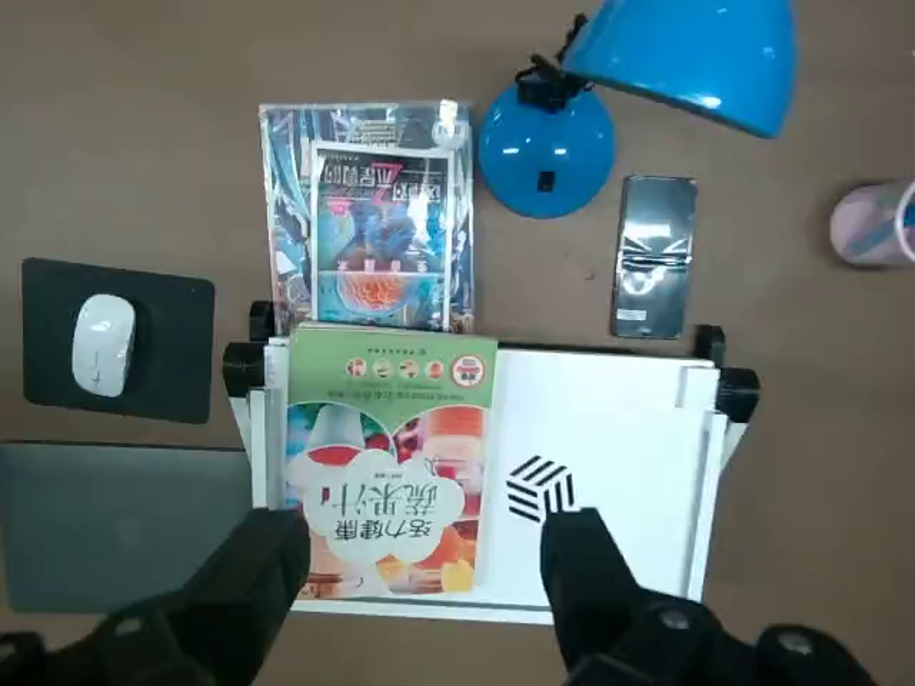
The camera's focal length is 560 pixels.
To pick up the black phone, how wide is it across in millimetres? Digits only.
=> 78
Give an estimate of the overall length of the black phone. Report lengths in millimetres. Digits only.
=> 168
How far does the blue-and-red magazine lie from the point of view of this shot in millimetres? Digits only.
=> 550
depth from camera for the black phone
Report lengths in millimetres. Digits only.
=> 577
